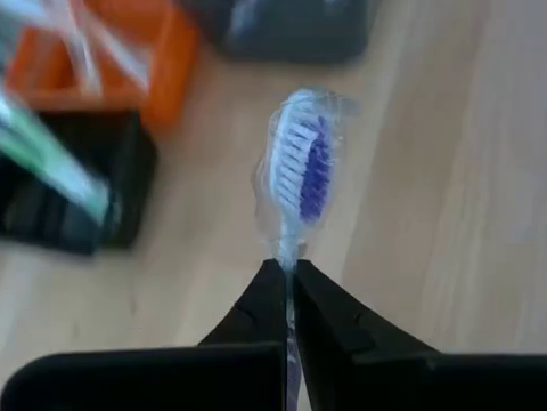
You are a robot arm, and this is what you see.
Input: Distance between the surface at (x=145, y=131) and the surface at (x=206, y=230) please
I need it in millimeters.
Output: Around 84 mm.
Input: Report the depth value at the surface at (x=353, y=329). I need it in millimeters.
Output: Around 67 mm.
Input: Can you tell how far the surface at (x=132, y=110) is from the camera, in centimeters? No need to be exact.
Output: Around 25 cm.
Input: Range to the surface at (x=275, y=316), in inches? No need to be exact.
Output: Around 3 in.
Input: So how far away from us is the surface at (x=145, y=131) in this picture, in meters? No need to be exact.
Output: Around 0.26 m.
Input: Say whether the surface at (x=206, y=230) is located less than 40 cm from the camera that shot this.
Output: Yes.
